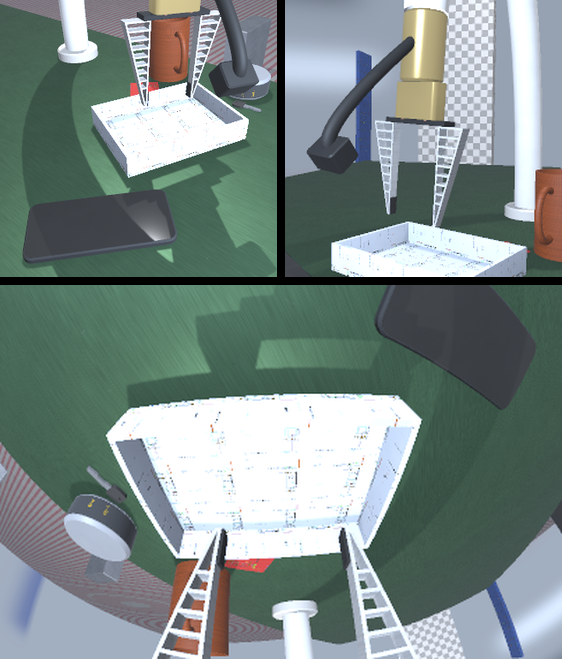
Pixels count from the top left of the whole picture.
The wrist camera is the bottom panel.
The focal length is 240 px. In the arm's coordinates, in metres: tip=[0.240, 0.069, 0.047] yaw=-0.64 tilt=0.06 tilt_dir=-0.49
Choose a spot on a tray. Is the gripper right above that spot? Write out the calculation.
Tray: at (267, 469)
Spot straight below the gripper: (277, 461)
Gap right in the image ≈ -0.008 m
Gap up in the image ≈ -0.008 m
Image right, in the arm's axes = (cos(yaw), sin(yaw)) = (cos(-0.64), sin(-0.64)) = (0.802, -0.597)
Image up, in the arm's axes = (-sin(yaw), cos(yaw)) = (0.597, 0.802)
Move = gap right × image right + gap up × image up = -0.008 × (0.802, -0.597) + (-0.008) × (0.597, 0.802) = (-0.011, -0.002) m
New position = tip + move = (0.240, 0.069) + (-0.011, -0.002) = (0.229, 0.067) m
Distance to move = √((-0.011)² + (-0.002)²) = 0.011 m
Lined up (within 0.02 m)? 0.011 < 0.02, so yes
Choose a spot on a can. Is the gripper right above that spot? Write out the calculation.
Can: at (100, 527)
Spot straight below the gripper: (277, 461)
Gap right in the image ≈ -0.169 m
Gap up in the image ≈ -0.045 m
Image right, in the arm's axes = (cos(yaw), sin(yaw)) = (cos(-0.64), sin(-0.64)) = (0.802, -0.597)
Image up, in the arm's axes = (-sin(yaw), cos(yaw)) = (0.597, 0.802)
Move = gap right × image right + gap up × image up = -0.169 × (0.802, -0.597) + (-0.045) × (0.597, 0.802) = (-0.162, 0.065) m
New position = tip + move = (0.240, 0.069) + (-0.162, 0.065) = (0.078, 0.134) m
Distance to move = √((-0.162)² + 0.065²) = 0.175 m
Lined up (within 0.02 m)? 0.175 ≥ 0.02, so no
